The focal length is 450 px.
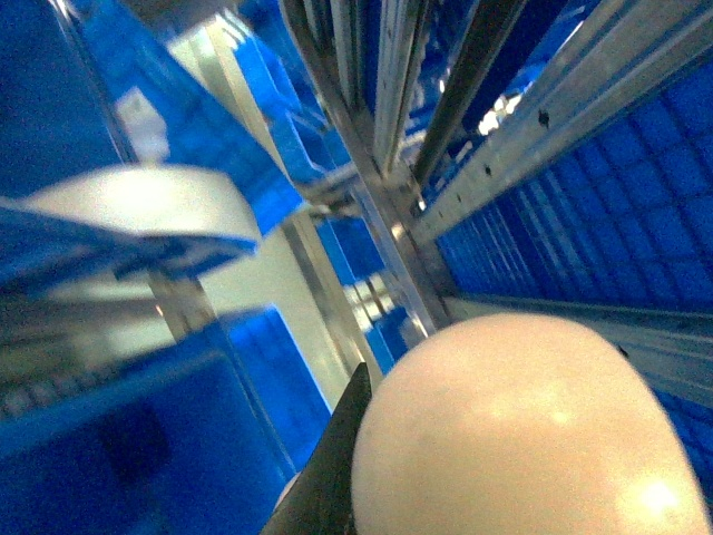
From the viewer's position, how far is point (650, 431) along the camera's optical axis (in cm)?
7.1

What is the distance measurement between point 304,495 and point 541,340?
49mm

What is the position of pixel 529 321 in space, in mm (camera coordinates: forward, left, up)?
(88, -32, -9)

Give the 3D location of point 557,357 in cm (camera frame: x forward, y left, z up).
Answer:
(7.8, -3.3, -1.4)

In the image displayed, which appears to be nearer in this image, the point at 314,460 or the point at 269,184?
the point at 314,460

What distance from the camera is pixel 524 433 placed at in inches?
2.72

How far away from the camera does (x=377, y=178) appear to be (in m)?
0.876

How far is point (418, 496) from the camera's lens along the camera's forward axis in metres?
0.070

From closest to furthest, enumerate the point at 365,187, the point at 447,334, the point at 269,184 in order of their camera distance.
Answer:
the point at 447,334, the point at 269,184, the point at 365,187

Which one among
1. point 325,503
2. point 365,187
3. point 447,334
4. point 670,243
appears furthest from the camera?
point 365,187

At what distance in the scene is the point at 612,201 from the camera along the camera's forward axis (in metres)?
0.302

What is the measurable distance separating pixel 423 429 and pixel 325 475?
0.018 metres

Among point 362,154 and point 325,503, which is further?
point 362,154

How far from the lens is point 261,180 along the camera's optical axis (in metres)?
0.664

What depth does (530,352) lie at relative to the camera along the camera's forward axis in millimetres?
79

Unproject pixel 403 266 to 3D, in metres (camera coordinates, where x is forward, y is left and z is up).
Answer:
(0.858, -0.069, 0.019)

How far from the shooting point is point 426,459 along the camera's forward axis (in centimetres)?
7.2

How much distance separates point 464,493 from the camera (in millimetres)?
69

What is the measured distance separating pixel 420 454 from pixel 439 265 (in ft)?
2.649

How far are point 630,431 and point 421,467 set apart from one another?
0.109ft
